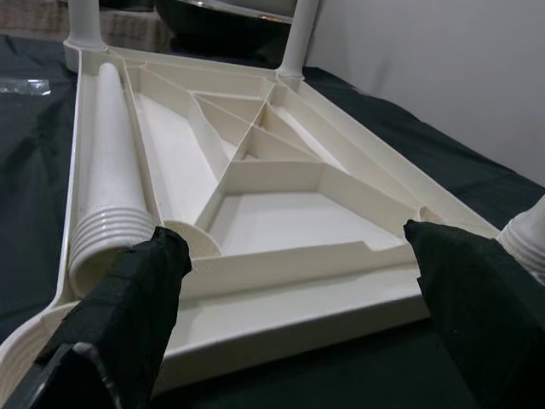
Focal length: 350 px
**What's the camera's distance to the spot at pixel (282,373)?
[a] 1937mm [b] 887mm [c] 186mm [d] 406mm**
[c]

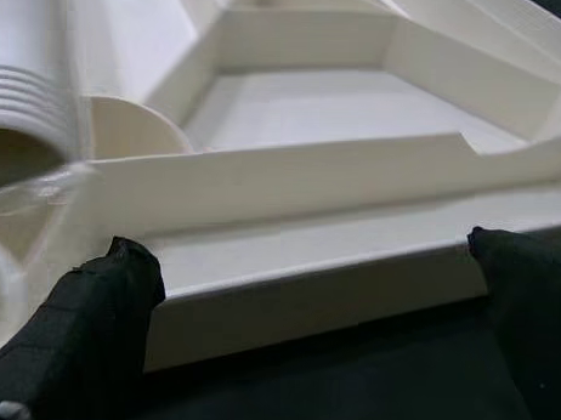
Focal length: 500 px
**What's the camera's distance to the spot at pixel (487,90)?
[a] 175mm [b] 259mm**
[b]

